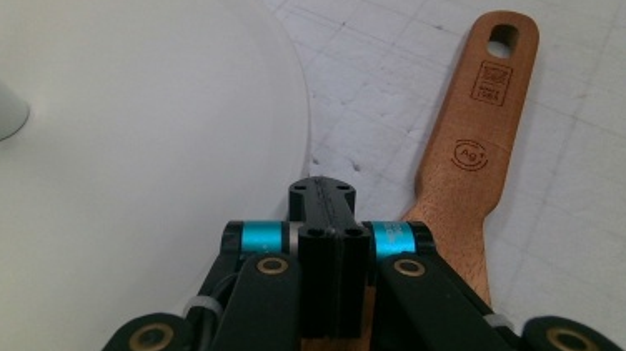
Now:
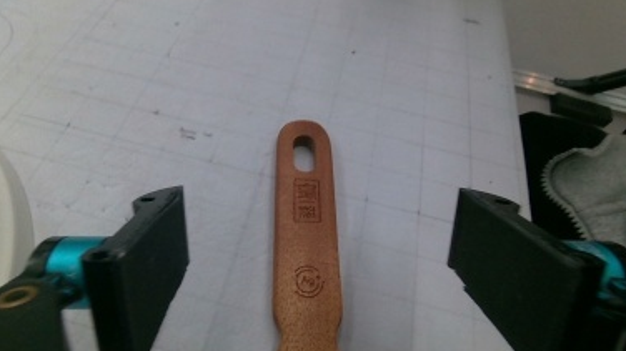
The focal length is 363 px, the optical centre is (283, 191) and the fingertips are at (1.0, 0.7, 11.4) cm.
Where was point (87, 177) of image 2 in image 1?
[364, 79]
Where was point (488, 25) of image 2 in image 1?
out of view
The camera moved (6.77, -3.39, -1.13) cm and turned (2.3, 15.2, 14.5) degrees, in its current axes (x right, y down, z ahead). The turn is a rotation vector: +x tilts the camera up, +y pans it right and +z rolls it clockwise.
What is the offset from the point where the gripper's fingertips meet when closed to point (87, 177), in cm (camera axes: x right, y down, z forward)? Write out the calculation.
In image 1: (364, 79)
Lens distortion: small
Without the rotation = (364, 79) rotated by (-2.3, -15.2, -14.5) degrees = (239, 92)
Parallax in x = 239 − 87 = 152 px
Pixels from centre = 239 − 283 = -44 px
Depth = (focal length × move right − pixels from centre × move ahead) / parallax = (363 × 6.77 − (-44) × (-1.13)) / 152 = (2457.51 − 49.72) / 152 = 2407.79 / 152 = 15.8 cm
Right of the camera = (x − centre x) × depth / focal length = (87 − 283) × 15.8 / 363 = -8.5 cm
Down from the camera = (y − centre y) × depth / focal length = (177 − 191) × 15.8 / 363 = -0.6 cm
From the fingertips = (right, down, depth) − fingertips = (-8.5, -0.6, 15.8) − (1.0, 0.7, 11.4) = (-9.5, -1.3, 4.4) cm
Between the fingers? no
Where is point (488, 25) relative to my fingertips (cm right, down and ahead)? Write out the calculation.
In image 1: out of view, so can't triangulate
Depth ≈ 23.3 cm
Right of the camera ≈ 13.3 cm
Down from the camera ≈ -10.8 cm
From the fingertips = (right, down, depth) − fingertips = (13.3, -10.8, 23.3) − (1.0, 0.7, 11.4) = (12.3, -11.5, 11.9) cm
Between the fingers? no
